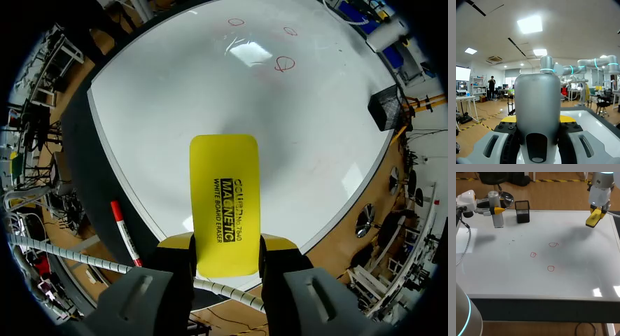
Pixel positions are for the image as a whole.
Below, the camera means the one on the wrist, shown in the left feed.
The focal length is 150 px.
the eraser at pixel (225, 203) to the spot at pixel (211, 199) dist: 0.01 m
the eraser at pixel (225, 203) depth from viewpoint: 0.09 m
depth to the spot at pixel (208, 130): 0.20 m
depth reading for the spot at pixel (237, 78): 0.20 m
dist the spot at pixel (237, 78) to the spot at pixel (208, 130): 0.10 m
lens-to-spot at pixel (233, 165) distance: 0.09 m
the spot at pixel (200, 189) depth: 0.09 m
